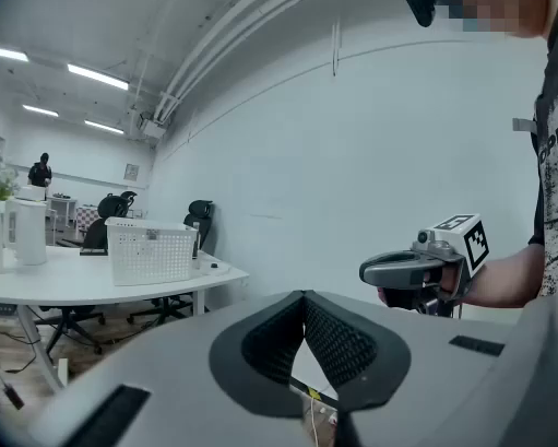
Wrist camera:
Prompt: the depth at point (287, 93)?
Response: around 41in

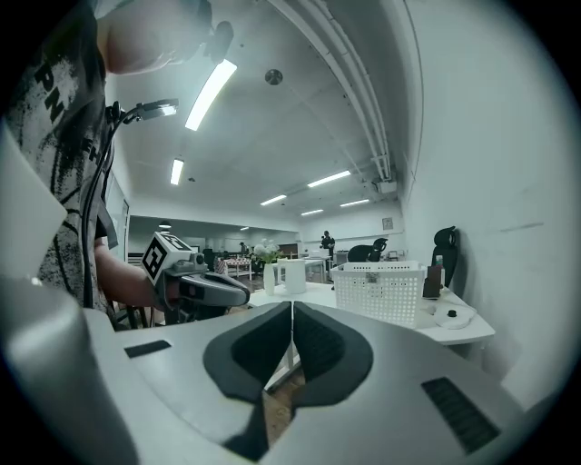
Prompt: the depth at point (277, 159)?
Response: around 151in

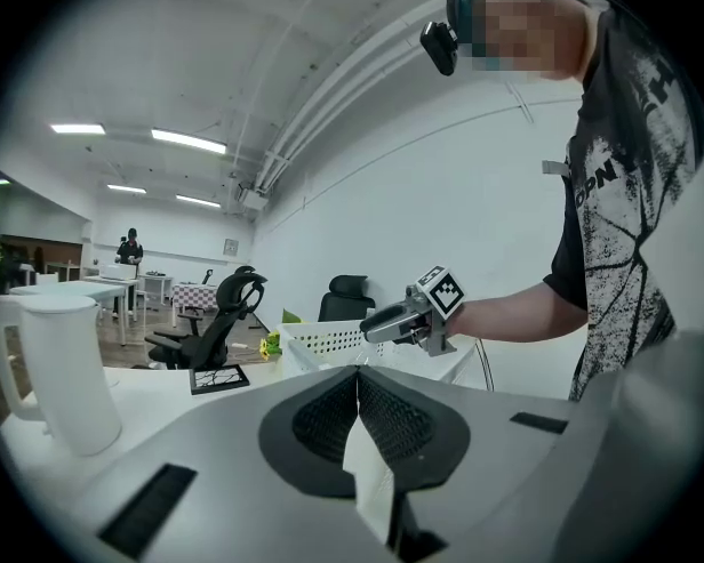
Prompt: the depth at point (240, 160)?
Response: around 113in

